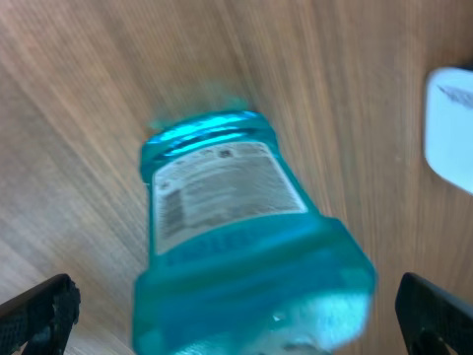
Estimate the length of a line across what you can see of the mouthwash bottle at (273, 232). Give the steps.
Real span ≈ 7.9 cm
Endpoints: (149, 232), (348, 232)
Span in pixels = 348 - 149 = 199 px
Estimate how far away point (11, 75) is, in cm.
15.5
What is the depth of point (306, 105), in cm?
20.2
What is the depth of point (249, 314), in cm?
9.3
